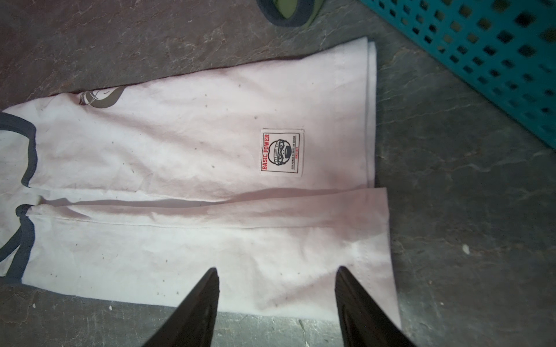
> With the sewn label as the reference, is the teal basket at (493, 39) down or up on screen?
up
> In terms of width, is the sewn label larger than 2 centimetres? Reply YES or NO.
YES
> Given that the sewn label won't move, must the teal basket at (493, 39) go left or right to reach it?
left
